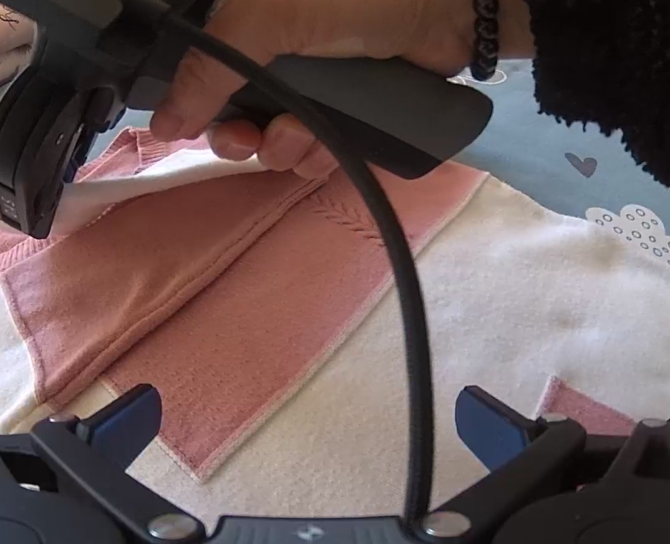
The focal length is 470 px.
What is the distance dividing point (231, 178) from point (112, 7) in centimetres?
24.6

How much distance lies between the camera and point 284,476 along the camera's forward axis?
0.174 metres

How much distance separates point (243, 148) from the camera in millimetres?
151

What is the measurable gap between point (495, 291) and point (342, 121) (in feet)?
0.507

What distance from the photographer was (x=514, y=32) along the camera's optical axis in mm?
121

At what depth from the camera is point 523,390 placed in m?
0.207

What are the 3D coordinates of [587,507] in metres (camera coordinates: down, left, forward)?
(0.036, -0.040, 0.058)

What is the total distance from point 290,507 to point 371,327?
10.0 centimetres

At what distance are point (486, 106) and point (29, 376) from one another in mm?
242

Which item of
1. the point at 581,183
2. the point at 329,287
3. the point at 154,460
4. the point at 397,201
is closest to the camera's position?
the point at 154,460

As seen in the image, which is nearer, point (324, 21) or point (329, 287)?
point (324, 21)

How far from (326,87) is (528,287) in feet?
0.598

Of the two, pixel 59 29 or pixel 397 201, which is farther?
pixel 397 201

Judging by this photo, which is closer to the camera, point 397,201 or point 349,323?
point 349,323

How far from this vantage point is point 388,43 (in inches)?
4.83

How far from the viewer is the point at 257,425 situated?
192mm

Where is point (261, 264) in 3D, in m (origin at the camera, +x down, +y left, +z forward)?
(-0.005, 0.043, 0.266)

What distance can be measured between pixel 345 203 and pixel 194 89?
19.5 cm

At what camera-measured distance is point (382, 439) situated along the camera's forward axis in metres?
0.188

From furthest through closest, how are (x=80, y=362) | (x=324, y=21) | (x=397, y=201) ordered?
(x=397, y=201)
(x=80, y=362)
(x=324, y=21)

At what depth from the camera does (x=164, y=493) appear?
165mm

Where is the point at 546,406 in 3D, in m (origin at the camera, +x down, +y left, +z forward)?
(0.063, -0.102, 0.200)

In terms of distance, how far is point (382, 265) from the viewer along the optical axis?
0.874 feet
